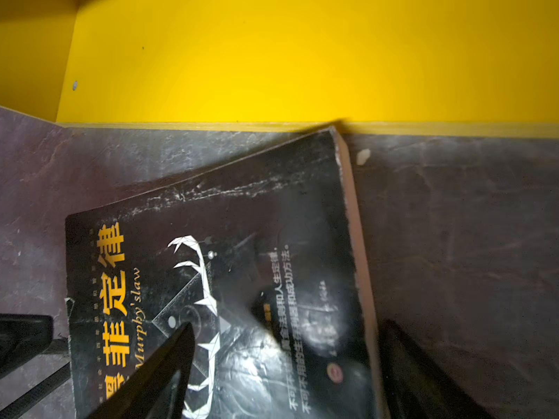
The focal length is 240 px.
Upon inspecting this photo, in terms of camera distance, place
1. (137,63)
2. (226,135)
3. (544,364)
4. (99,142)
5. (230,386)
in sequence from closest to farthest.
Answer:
(544,364), (230,386), (226,135), (137,63), (99,142)

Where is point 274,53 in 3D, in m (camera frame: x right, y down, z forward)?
(-0.003, -0.075, 0.121)

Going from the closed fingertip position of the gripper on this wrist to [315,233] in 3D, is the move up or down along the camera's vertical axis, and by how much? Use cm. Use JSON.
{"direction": "up", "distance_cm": 4.0}

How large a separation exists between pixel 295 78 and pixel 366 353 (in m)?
0.114

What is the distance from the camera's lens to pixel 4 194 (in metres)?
0.357

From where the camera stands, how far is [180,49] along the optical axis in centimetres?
15.7

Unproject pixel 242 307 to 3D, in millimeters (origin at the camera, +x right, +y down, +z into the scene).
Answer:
(-16, 41, 106)

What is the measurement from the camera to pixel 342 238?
8.7 cm

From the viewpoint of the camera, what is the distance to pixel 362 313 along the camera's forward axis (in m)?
0.083

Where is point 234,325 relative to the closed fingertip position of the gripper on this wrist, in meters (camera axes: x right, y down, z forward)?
(-0.022, 0.000, 0.012)

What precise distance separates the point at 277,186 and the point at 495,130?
8.1 cm

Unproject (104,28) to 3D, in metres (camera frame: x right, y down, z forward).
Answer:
(-0.158, -0.153, 0.213)

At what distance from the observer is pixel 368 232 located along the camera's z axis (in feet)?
0.335

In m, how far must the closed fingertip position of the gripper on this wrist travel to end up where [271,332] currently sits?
0.006

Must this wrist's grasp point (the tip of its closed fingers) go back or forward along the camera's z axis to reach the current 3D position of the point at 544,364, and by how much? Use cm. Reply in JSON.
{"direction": "back", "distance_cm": 2.2}

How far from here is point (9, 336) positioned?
0.402 feet

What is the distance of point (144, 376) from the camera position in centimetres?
7.1

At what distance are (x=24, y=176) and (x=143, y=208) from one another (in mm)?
319

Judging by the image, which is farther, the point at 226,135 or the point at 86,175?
the point at 86,175

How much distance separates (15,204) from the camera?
32.8cm

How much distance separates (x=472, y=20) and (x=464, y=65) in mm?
14

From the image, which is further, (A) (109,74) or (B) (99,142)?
(B) (99,142)

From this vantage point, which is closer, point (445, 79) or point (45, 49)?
point (445, 79)

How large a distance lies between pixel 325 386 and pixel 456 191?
0.084 metres

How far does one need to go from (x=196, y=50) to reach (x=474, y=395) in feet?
0.680

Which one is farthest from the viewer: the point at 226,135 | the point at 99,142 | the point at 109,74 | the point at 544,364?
the point at 99,142

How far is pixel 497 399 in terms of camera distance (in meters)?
0.078
